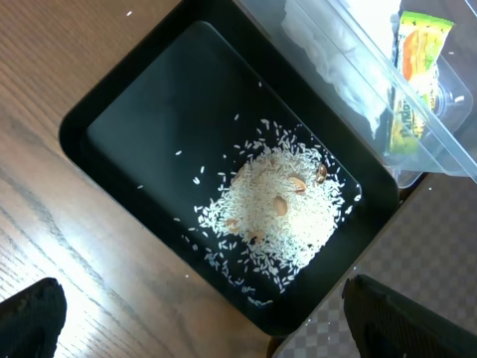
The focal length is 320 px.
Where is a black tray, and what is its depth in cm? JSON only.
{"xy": [158, 109], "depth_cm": 30.0}
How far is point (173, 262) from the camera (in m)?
0.308
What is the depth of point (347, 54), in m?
0.271
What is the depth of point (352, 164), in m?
0.328
